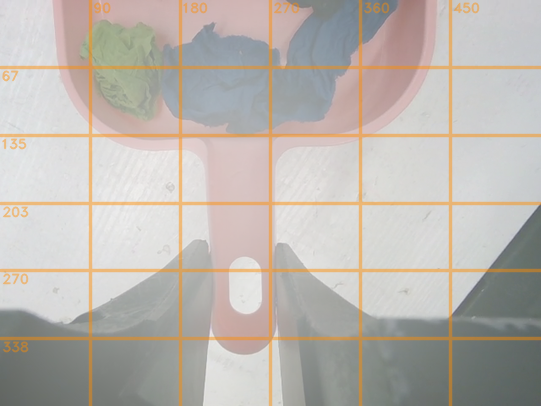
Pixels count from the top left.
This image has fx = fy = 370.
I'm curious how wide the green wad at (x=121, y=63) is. 2.6cm
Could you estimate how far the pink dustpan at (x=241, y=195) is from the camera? 13.6cm
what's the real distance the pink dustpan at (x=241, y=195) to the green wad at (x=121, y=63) 6.8cm
